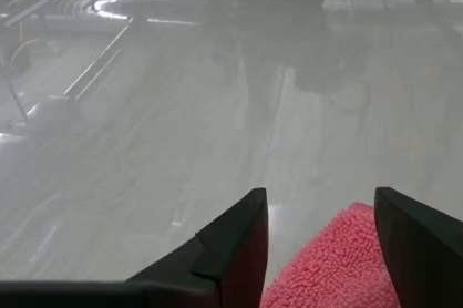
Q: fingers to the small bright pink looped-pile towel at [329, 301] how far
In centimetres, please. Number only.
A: 6.1
